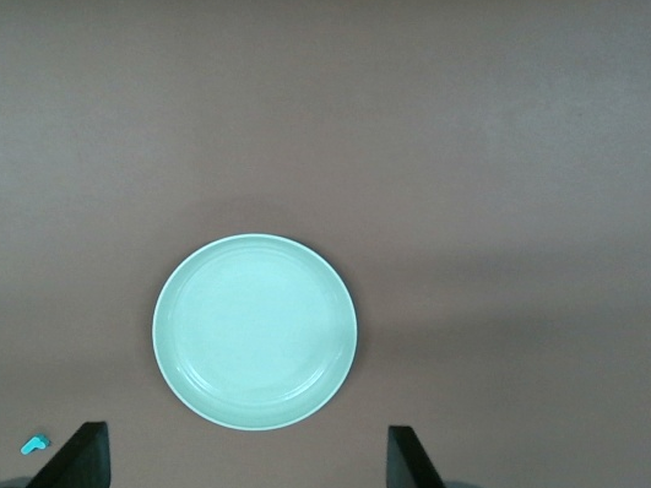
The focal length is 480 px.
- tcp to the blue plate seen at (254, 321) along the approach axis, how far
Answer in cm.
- Around 31.5 cm forward.
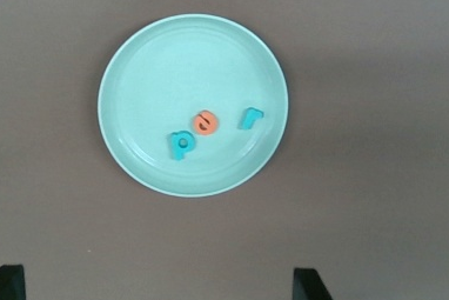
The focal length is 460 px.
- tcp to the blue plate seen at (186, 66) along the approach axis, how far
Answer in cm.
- Around 32.9 cm forward.
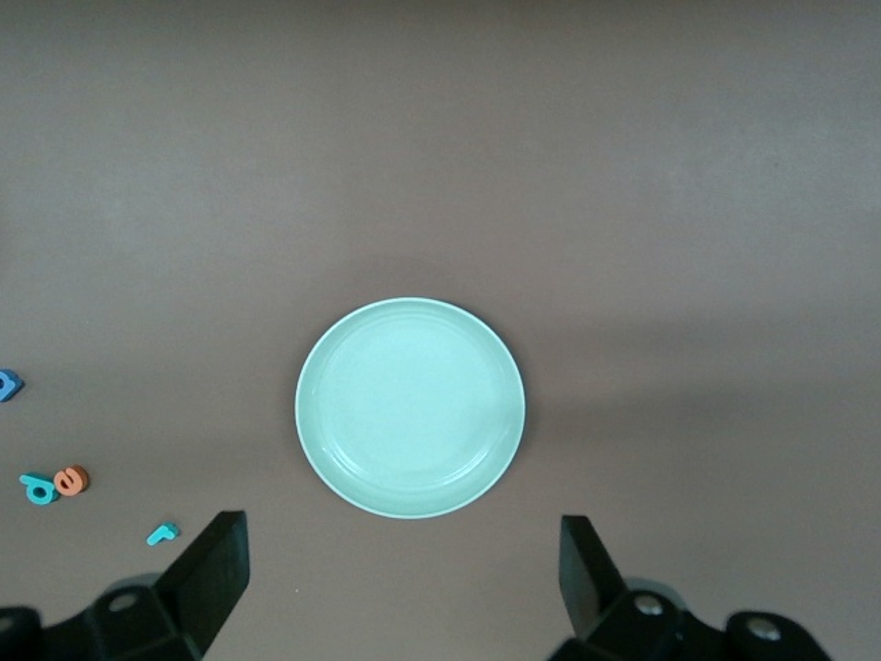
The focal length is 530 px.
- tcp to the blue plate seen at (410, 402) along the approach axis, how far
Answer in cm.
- Around 31.4 cm forward.
